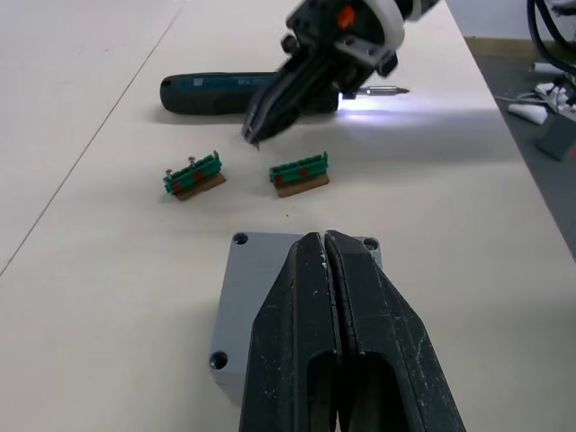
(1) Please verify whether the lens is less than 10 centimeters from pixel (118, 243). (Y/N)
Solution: N
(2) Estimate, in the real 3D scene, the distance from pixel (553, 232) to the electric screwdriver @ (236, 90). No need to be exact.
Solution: 29 centimeters
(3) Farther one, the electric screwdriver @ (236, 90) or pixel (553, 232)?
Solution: the electric screwdriver @ (236, 90)
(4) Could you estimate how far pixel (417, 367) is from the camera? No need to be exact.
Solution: 6 centimeters
